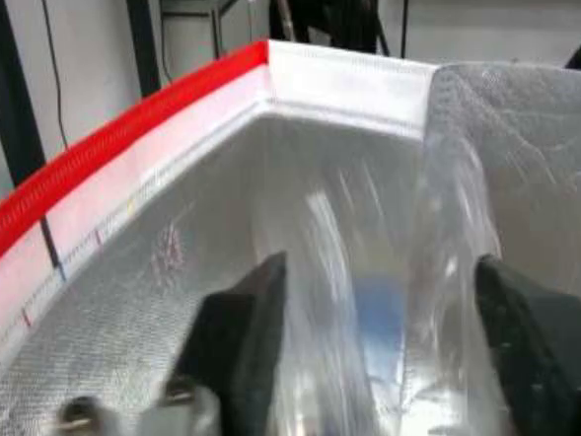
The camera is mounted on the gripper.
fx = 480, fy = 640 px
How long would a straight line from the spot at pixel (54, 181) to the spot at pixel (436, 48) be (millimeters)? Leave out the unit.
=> 2701
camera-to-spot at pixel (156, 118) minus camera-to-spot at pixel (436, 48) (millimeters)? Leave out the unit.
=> -2428
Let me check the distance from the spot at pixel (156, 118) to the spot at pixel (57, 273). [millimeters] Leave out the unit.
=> 62
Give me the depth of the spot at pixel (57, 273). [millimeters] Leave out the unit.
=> 162
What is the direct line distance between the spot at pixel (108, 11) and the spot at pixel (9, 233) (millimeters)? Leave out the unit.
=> 1112
